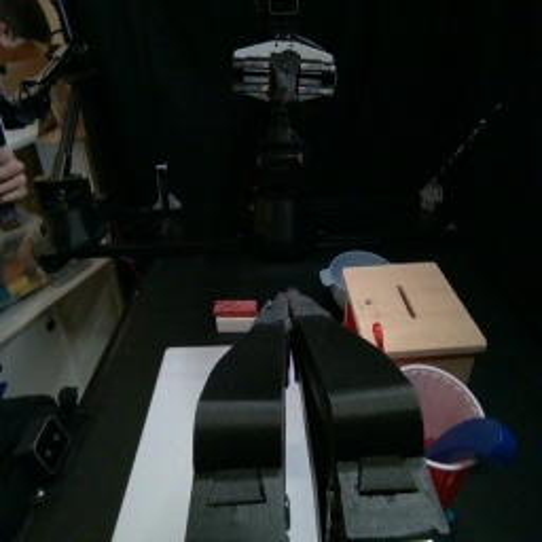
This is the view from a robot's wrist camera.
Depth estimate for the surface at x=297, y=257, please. ~74.6 cm
